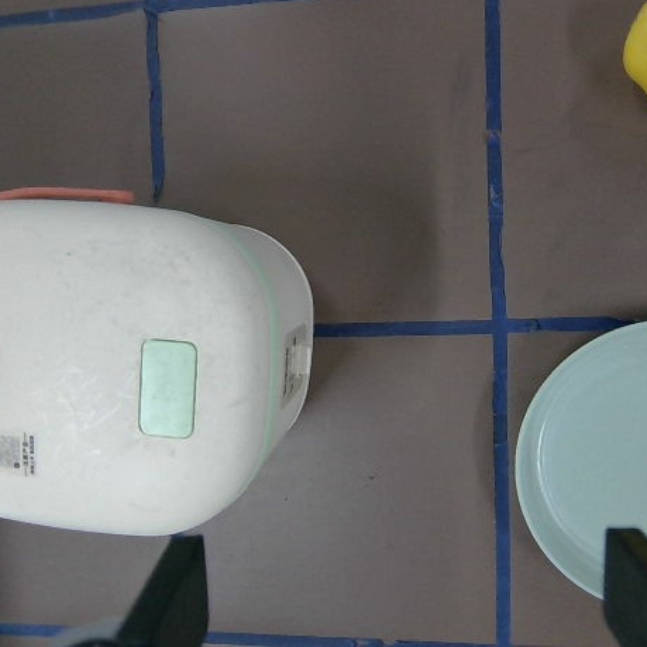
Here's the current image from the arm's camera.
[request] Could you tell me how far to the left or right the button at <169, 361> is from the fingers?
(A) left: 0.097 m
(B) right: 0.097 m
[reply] (A) left: 0.097 m
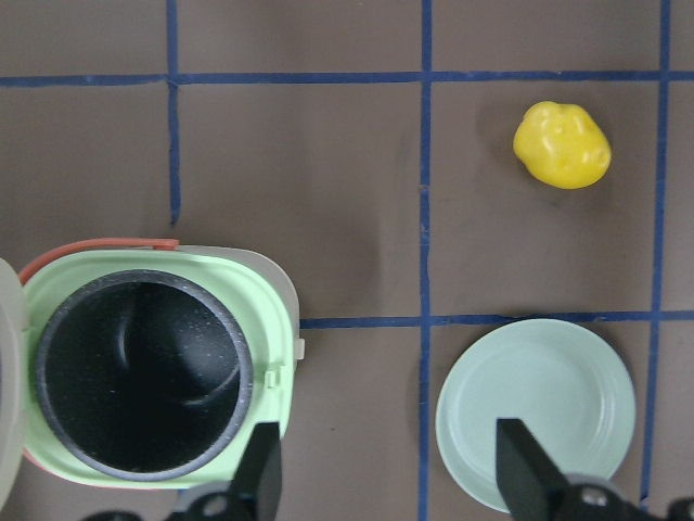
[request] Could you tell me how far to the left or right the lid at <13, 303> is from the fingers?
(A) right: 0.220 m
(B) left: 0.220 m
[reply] (B) left: 0.220 m
